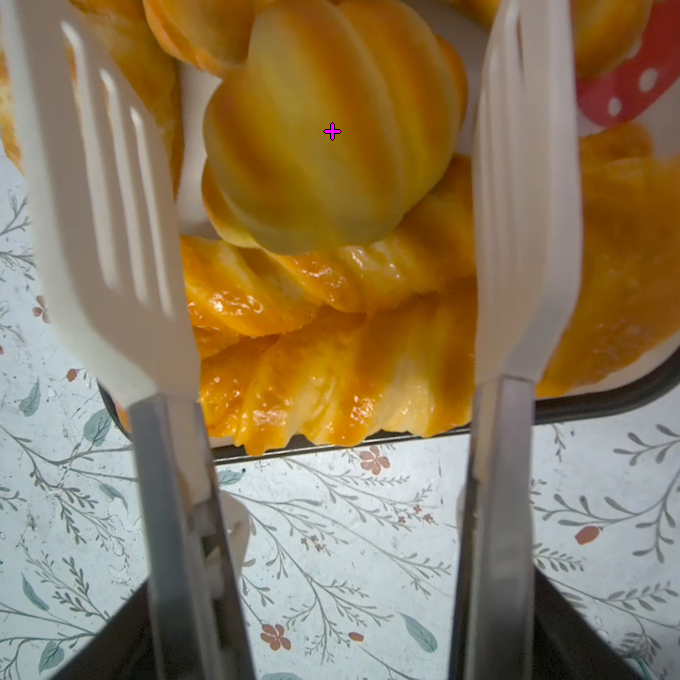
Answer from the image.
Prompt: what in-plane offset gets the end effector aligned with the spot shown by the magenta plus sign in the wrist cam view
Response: left 0.3 centimetres, up 8.6 centimetres

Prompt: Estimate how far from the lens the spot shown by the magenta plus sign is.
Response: 9.5 centimetres

